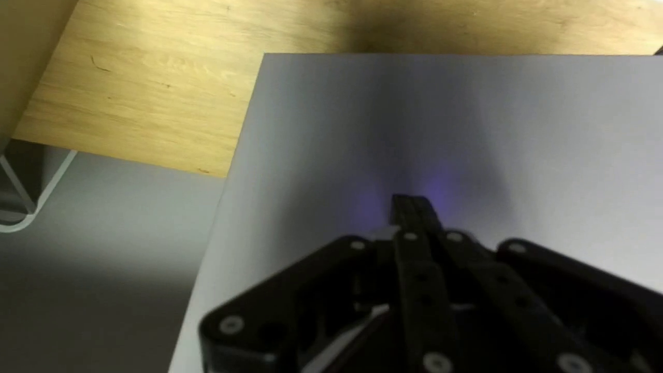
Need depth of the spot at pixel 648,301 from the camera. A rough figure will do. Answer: 96mm
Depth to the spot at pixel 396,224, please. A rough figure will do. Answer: 150mm
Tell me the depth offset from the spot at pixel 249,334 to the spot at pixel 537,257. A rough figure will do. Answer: 31mm
